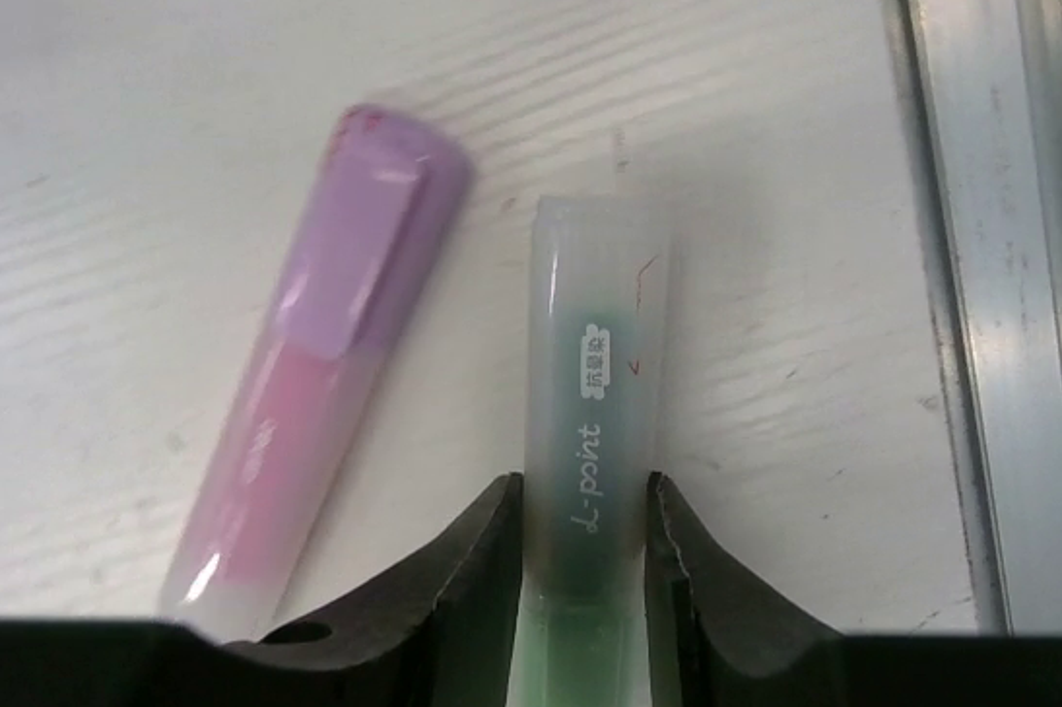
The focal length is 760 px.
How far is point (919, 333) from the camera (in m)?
0.154
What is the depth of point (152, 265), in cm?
15.0
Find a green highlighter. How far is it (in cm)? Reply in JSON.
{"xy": [598, 247], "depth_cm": 12.9}
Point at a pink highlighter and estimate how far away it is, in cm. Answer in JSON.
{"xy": [391, 185], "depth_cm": 13.4}
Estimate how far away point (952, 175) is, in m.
0.149
